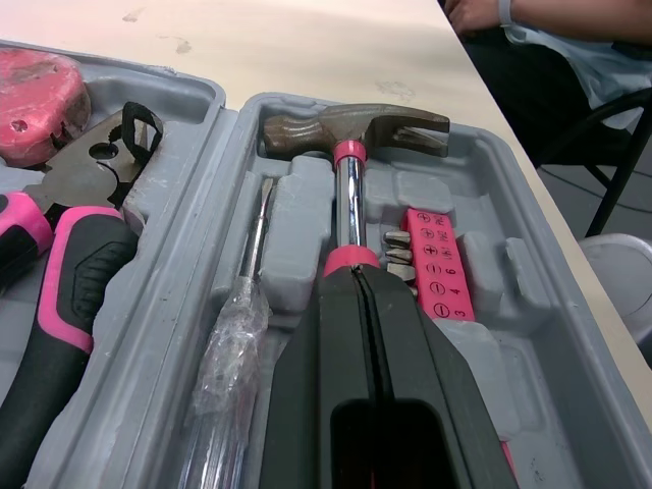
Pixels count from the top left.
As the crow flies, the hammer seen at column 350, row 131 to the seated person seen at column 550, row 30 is 87.2 centimeters.
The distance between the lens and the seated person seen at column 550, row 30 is 79.9 centimeters.
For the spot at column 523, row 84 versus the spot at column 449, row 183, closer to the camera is the spot at column 449, row 183.
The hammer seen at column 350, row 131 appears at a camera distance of 16.2 centimeters.
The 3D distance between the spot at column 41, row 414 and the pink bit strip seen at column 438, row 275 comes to 10.8 centimeters.
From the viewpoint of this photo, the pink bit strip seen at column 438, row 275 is 12.3 centimeters away.
